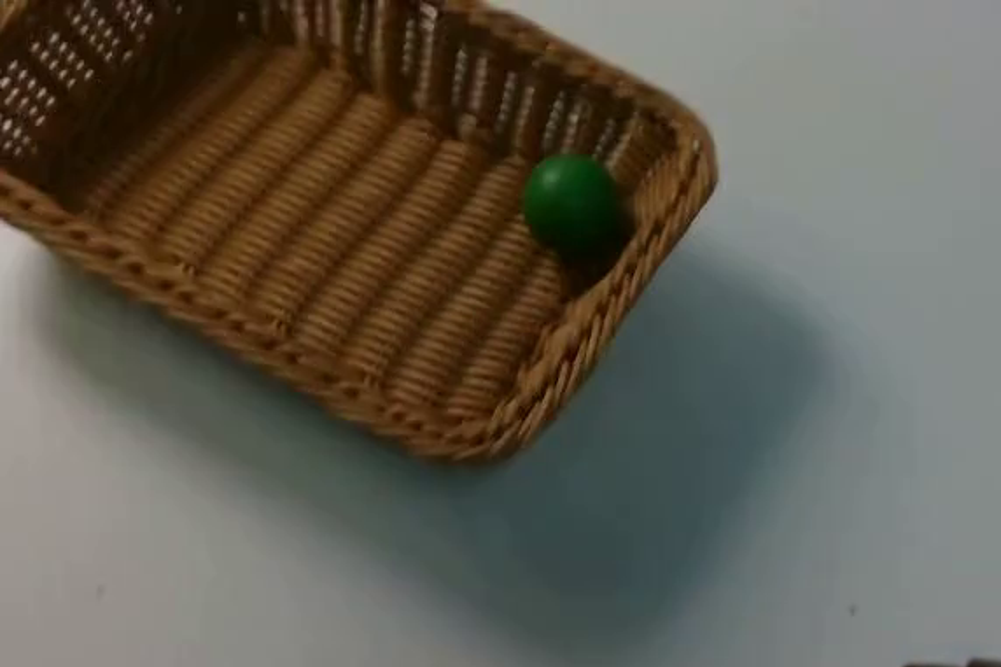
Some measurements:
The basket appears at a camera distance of 0.39 m.
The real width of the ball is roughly 0.04 m.
